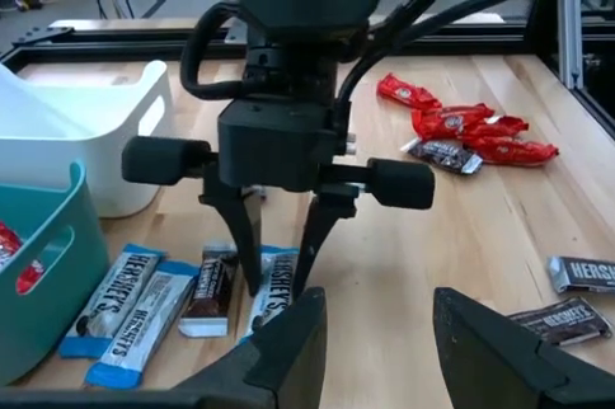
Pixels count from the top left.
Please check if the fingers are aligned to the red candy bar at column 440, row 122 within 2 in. no
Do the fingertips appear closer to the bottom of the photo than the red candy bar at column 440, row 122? Yes.
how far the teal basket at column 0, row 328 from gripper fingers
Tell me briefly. The fingertips are 8.5 in from the teal basket.
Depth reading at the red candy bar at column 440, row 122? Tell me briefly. It's 16.5 in away.
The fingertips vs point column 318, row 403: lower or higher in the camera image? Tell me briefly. The fingertips are higher in the camera image.
